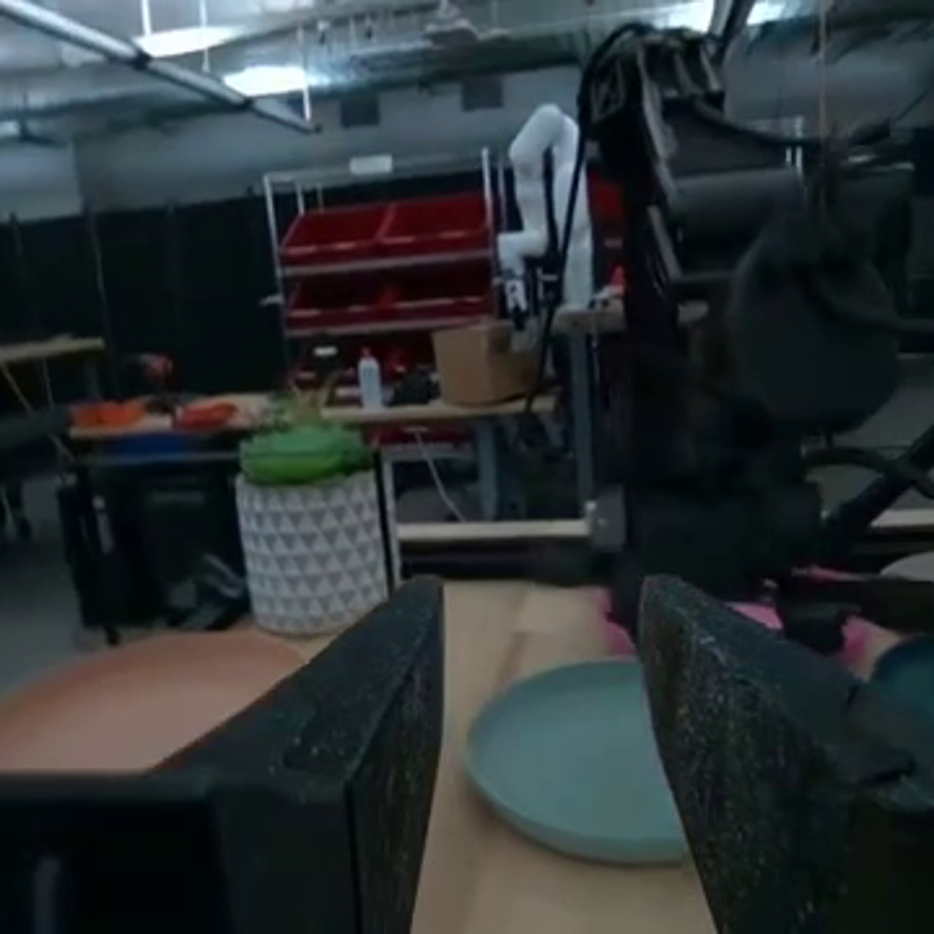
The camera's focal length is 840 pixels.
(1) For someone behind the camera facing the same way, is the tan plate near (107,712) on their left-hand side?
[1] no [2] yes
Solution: 2
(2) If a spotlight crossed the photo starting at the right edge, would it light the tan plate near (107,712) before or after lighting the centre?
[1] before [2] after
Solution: 2
